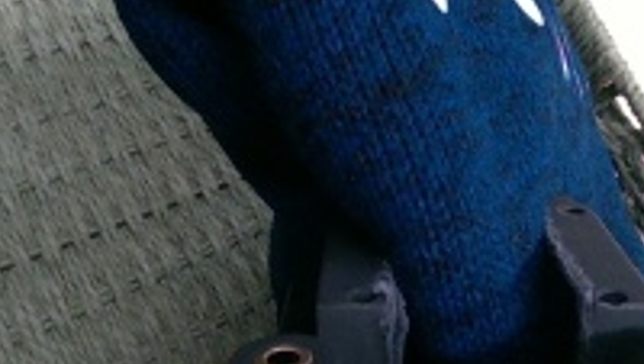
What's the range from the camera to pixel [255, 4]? about 85 mm
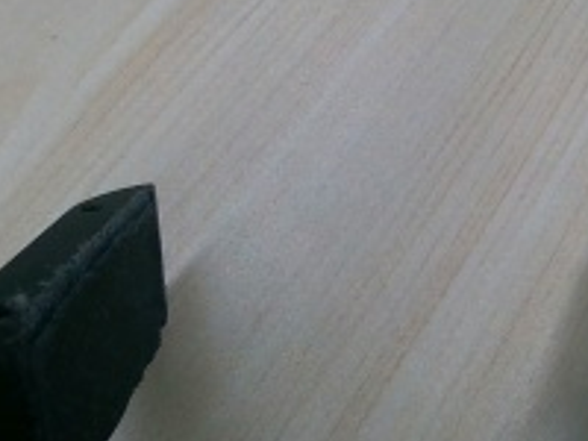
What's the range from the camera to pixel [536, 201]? about 110 mm
